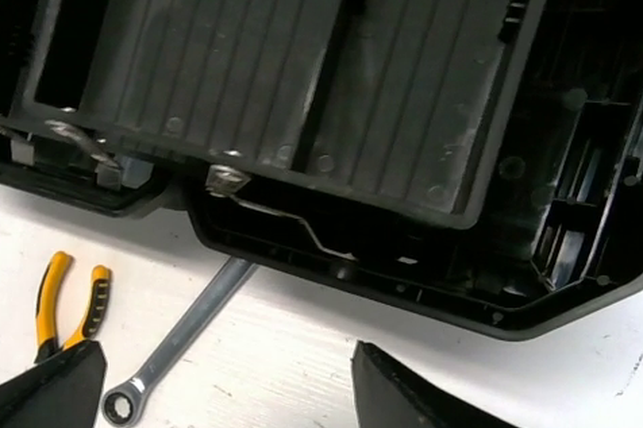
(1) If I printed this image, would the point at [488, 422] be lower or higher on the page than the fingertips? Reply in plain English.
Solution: The point at [488, 422] is lower in the image.
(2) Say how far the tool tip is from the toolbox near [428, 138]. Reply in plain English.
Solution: 9.9 centimetres in a straight line.
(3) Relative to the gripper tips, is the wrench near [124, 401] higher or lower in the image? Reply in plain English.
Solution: The wrench near [124, 401] is lower in the image.
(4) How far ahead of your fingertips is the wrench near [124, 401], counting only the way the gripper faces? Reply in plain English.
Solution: Roughly 12.0 centimetres ahead of the tips.
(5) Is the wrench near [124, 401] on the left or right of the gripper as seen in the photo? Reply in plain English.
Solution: Pretty sure it's left.
